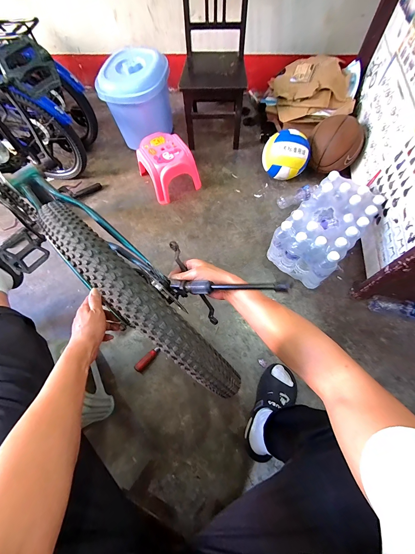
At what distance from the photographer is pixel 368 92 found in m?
1.050

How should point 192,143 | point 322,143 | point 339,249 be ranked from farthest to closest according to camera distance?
point 192,143 → point 322,143 → point 339,249

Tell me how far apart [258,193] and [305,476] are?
1064 mm

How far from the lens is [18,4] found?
1.113 metres

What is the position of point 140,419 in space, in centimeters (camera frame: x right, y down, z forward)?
(-21.8, 46.4, 75.7)

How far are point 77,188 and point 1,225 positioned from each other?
1.307 feet

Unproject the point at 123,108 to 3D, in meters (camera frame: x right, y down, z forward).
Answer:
(-0.406, -0.817, 1.126)

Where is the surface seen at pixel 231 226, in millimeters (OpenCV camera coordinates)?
(107, -230, 1058)

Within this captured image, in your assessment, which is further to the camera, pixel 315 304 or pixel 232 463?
pixel 315 304

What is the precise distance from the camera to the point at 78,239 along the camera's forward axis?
27.3 centimetres

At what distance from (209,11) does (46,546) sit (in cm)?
161.3

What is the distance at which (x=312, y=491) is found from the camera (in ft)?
0.983

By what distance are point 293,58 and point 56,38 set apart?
1.309 m

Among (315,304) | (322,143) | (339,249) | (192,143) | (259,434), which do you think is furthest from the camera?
(192,143)

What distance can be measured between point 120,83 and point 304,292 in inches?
47.59

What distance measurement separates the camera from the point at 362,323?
0.843 metres

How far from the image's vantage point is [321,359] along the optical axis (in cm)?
33.8

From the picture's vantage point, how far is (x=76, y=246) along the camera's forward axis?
27.0 cm

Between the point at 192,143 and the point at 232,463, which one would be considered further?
the point at 192,143

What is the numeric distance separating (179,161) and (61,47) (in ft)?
3.637

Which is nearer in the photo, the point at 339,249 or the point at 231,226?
the point at 339,249

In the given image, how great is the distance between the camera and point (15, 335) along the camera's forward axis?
2.041 ft

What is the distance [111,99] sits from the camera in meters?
1.062
